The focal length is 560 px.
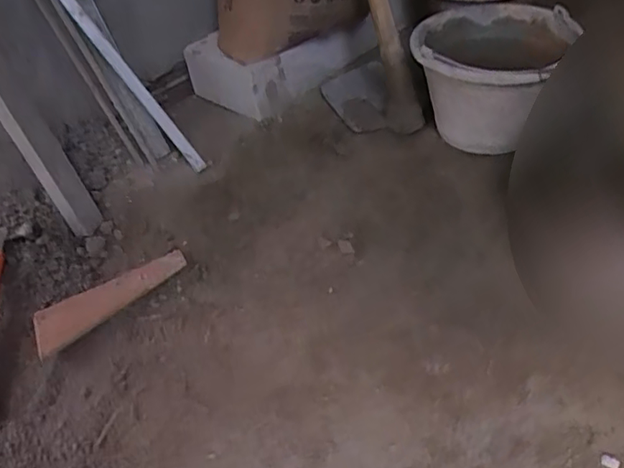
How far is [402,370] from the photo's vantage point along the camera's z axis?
0.65m

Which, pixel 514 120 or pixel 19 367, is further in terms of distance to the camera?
pixel 514 120

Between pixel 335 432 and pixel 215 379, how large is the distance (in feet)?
0.51

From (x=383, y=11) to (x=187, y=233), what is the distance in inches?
17.37

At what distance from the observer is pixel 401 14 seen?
115.2 centimetres

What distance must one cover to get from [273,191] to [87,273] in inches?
11.68

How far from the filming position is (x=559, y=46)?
843 millimetres

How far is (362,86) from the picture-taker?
44.27 inches

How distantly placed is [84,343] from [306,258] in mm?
300

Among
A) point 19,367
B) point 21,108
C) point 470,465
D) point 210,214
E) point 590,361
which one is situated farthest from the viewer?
point 210,214

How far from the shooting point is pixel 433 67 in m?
0.80

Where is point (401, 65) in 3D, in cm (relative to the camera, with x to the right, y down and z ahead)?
(14.2, -26.8, 89.6)

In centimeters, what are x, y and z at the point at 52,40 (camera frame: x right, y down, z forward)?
(-43.4, -32.4, 95.8)

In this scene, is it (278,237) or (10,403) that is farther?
(278,237)

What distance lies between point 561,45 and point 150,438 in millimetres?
775

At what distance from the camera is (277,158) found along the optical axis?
912mm

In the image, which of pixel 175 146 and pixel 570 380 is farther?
pixel 175 146

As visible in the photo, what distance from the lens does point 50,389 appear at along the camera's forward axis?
67.4 centimetres

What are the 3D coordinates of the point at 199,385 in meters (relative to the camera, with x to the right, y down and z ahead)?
(-0.129, 0.174, 0.655)

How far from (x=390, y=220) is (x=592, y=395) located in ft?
1.16

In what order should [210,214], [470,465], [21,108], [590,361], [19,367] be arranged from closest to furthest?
1. [470,465]
2. [590,361]
3. [19,367]
4. [21,108]
5. [210,214]

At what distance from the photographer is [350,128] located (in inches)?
37.64

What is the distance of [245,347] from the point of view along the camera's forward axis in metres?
0.69
